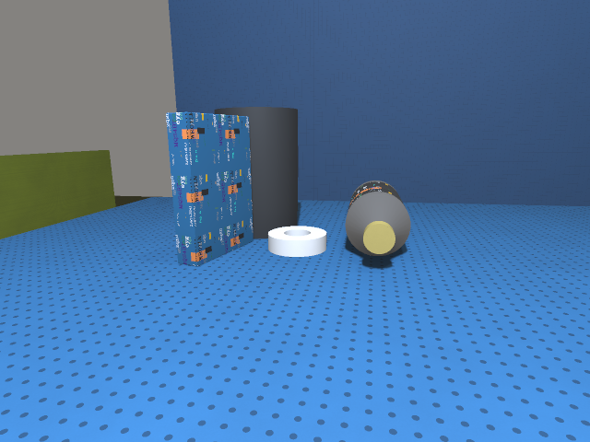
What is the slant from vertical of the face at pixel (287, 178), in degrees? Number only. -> 1
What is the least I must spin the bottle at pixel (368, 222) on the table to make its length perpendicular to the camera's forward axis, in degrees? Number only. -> 80
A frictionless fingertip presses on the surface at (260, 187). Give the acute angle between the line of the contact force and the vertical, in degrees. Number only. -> 89
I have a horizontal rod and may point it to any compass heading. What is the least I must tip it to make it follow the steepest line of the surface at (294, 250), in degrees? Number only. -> 90
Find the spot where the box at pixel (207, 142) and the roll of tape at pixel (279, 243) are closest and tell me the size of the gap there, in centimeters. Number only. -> 3
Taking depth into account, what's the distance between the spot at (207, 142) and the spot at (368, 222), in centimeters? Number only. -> 18
